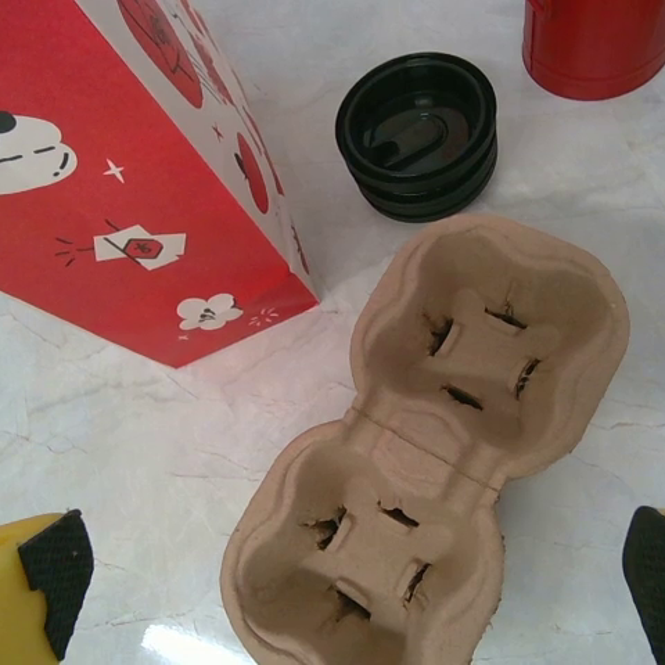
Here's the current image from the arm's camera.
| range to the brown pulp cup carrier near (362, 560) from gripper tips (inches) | 6.9 |
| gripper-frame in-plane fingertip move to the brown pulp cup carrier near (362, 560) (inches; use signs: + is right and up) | (0.2, -5.3) |
